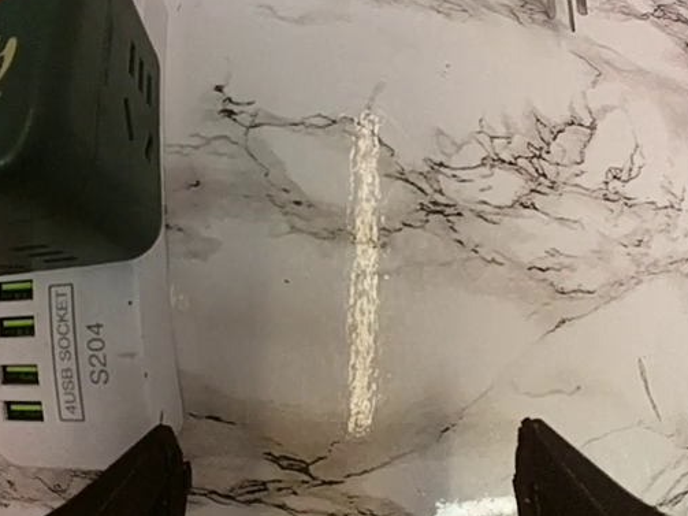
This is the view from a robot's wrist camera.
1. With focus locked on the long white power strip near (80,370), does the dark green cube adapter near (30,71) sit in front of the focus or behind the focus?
in front of the focus
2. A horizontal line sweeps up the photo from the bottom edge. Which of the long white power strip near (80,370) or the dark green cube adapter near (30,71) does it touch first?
the long white power strip
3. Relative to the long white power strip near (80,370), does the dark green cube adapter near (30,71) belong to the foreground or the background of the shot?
the foreground
